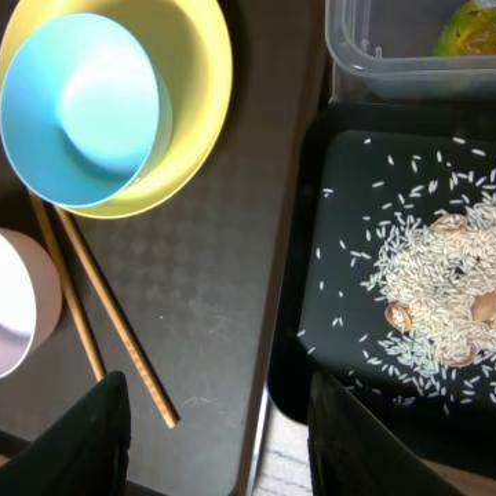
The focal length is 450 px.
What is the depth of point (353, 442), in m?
0.065
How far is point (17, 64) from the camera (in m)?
0.292
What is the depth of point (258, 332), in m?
0.308
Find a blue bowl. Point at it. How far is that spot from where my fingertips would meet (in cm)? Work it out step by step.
Where the fingertips would meet: pixel (212, 410), depth ≈ 9.5 cm
Blue bowl: pixel (84, 102), depth ≈ 33.0 cm
Forward = object depth − fingertip depth = 33.0 − 9.5 = 23.5 cm
Right of the fingertips ≈ -9.5 cm
Down from the fingertips ≈ -14.1 cm
Total distance = √(forward² + right² + down²) = √(23.5² + (-9.5)² + (-14.1)²) = 29.0 cm
